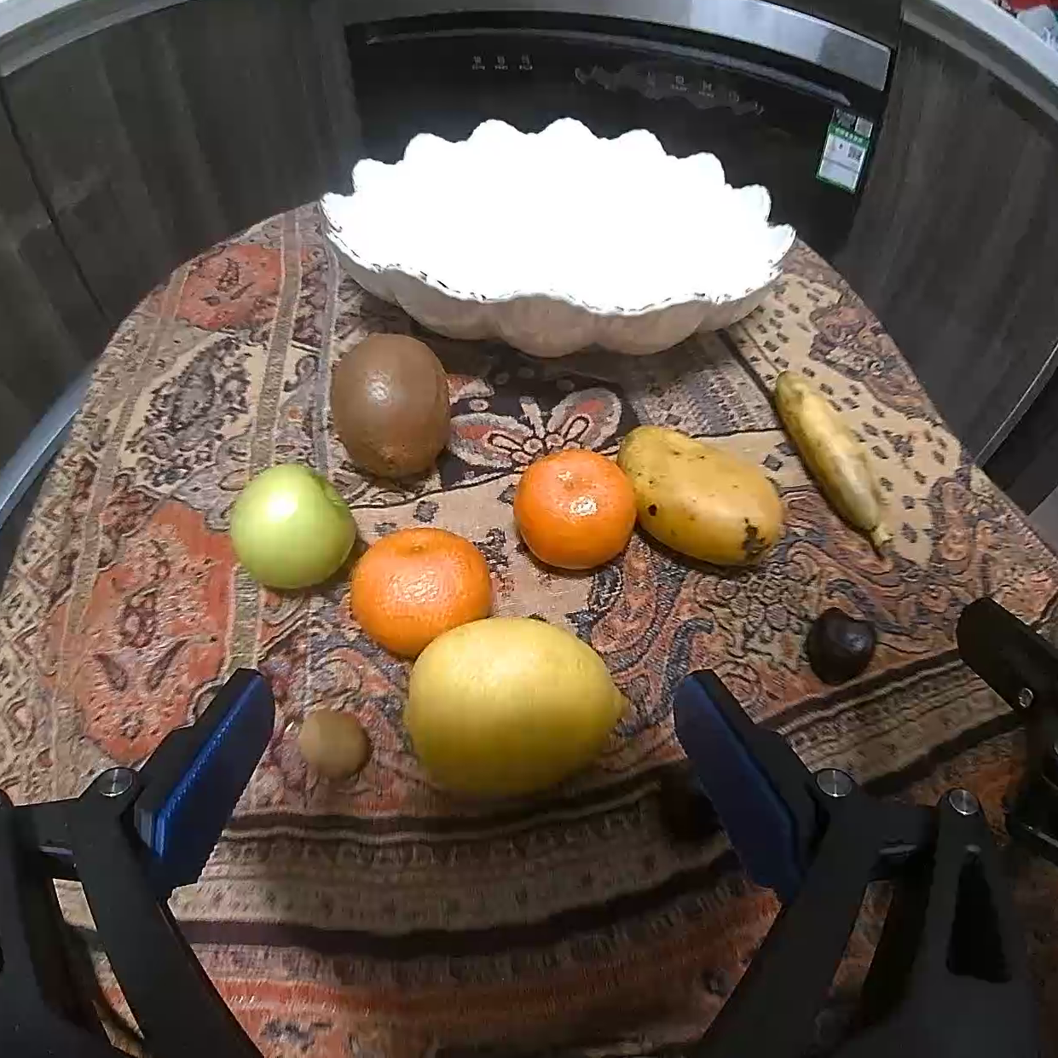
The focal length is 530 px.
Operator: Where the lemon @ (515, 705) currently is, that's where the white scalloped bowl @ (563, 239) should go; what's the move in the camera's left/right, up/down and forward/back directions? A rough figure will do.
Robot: Left 2 inches, down 10 inches, back 8 inches
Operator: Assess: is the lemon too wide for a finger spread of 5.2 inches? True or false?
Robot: False
